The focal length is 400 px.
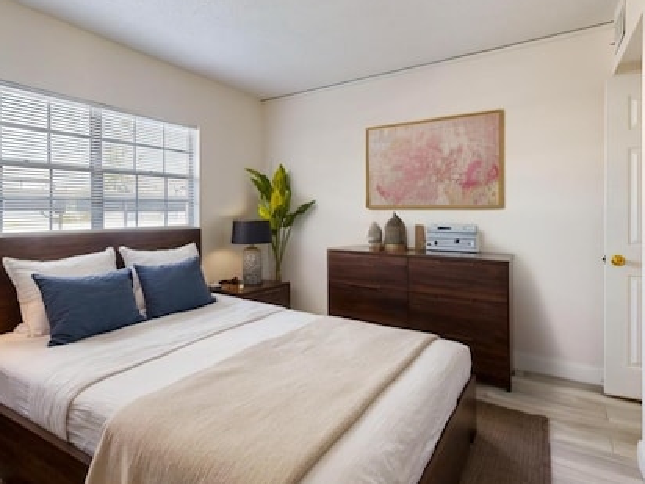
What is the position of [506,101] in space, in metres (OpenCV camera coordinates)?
(1.47, -1.14, 3.40)

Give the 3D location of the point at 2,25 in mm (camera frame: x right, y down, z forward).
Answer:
(-2014, -1356, 2407)

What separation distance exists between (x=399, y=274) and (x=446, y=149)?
1197 millimetres

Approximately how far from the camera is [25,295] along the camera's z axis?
2.28m

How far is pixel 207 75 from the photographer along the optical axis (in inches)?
151

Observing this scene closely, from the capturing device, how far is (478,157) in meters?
3.52

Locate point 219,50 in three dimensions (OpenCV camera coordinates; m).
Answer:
(-0.85, -1.56, 3.27)

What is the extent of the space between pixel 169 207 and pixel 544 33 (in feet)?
10.9

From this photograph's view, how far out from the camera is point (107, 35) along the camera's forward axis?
9.63ft

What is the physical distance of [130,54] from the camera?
10.4 feet

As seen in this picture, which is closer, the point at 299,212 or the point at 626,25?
the point at 626,25

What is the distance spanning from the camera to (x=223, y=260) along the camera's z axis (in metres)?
4.16

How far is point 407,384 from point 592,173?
2.41 metres

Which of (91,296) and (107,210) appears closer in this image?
(91,296)

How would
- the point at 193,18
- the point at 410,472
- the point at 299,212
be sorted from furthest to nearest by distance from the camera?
the point at 299,212 → the point at 193,18 → the point at 410,472

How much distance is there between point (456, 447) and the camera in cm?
187

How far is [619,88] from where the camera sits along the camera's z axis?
112 inches

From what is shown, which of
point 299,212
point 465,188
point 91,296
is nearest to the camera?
point 91,296

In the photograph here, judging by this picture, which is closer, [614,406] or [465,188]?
[614,406]

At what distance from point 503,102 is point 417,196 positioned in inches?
39.6

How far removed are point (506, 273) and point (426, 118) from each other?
157cm

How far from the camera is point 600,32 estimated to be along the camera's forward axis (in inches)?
120

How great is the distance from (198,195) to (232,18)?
1.67 m
